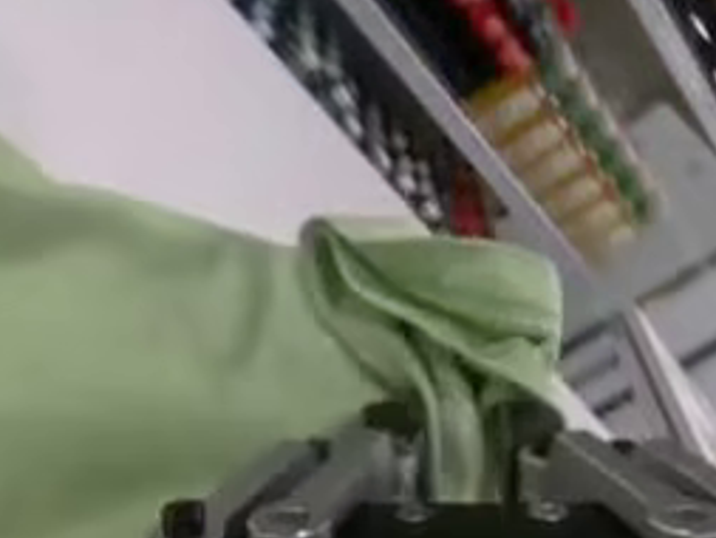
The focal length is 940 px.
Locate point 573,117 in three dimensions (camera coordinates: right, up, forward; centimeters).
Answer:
(35.6, 25.0, 151.2)

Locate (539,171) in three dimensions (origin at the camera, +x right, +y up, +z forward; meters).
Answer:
(0.309, 0.166, 1.567)

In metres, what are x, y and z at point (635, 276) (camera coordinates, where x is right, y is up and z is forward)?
(0.503, -0.012, 1.671)

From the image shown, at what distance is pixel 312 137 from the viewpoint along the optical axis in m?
0.576

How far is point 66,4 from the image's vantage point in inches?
15.49

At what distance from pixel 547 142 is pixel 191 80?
1142 mm

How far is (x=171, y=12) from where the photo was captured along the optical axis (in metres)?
0.490

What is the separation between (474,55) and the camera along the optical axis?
1.434m

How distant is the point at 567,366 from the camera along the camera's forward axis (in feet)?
5.265

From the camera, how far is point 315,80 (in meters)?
1.418

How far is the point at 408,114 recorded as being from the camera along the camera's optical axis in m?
1.713

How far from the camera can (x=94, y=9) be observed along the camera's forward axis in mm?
415

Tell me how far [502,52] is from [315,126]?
2.951ft

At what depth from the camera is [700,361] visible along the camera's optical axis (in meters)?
2.843
